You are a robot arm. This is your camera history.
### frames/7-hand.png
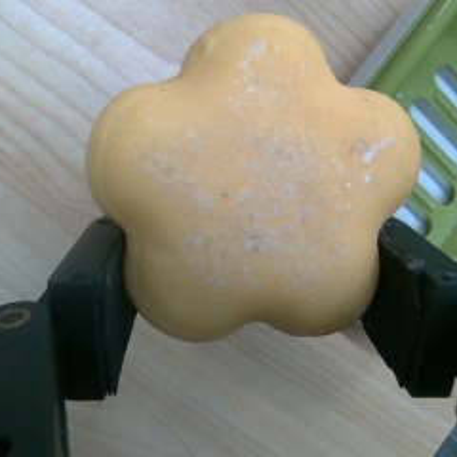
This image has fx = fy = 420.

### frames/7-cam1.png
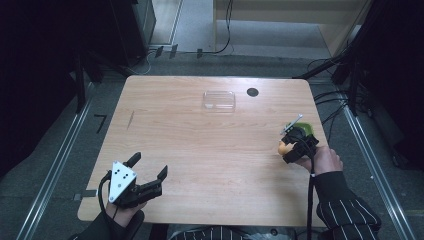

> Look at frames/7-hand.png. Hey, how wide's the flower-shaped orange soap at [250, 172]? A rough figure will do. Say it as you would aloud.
sixty millimetres
